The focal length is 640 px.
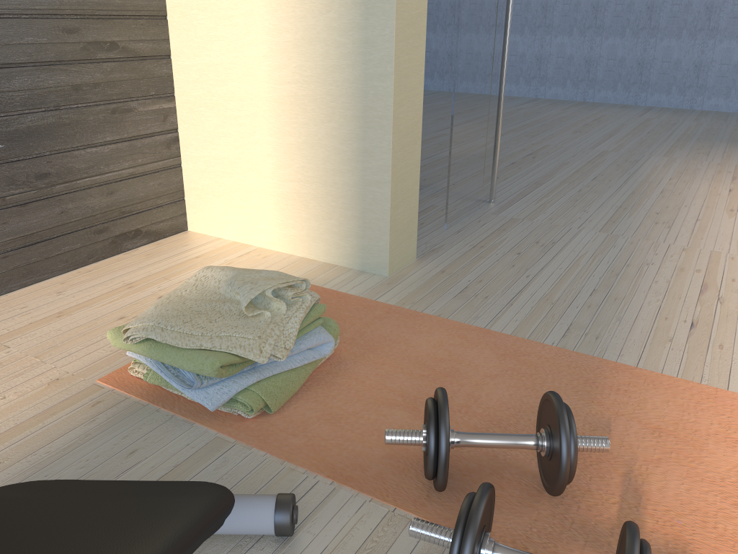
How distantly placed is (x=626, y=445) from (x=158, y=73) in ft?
6.07

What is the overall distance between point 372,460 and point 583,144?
3607mm

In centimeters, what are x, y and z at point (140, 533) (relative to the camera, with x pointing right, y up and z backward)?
(-23, -26, -65)

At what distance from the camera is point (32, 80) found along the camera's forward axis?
1.81m

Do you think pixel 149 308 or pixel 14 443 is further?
pixel 149 308

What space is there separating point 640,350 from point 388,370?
65 cm

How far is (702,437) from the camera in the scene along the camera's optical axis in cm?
127

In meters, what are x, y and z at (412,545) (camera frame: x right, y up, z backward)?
(0.07, -0.42, -1.01)

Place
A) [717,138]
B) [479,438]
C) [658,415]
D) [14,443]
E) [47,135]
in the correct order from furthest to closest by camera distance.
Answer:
[717,138]
[47,135]
[658,415]
[14,443]
[479,438]

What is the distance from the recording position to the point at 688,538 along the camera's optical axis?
1.02 metres

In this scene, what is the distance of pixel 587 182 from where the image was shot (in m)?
3.27

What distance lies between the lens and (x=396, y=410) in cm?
135

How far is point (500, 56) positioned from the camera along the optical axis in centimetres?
258

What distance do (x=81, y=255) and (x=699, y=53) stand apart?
5876 mm

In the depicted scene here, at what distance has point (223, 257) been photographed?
2.18m

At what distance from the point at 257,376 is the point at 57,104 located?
3.77ft

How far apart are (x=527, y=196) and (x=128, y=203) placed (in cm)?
176

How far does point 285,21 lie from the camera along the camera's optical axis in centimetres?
194

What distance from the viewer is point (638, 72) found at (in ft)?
20.4

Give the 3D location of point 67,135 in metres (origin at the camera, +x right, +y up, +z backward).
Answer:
(-0.92, 0.43, -1.94)

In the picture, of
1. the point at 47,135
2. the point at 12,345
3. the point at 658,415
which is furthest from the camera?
the point at 47,135

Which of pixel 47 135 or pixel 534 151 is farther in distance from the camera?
pixel 534 151

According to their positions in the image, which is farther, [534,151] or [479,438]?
[534,151]
